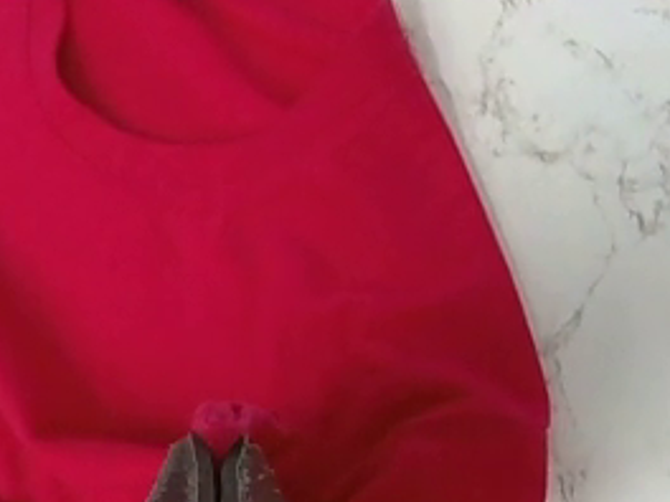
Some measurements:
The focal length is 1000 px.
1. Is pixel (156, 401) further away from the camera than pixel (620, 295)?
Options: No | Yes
Yes
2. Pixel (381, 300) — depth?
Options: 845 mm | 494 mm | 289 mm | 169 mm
289 mm
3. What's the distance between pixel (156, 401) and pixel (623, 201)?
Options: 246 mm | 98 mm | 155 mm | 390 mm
155 mm
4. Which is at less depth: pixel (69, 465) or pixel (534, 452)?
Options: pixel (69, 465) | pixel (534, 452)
pixel (534, 452)
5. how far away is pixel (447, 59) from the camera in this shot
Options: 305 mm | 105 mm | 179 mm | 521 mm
305 mm
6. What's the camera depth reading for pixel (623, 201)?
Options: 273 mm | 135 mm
273 mm
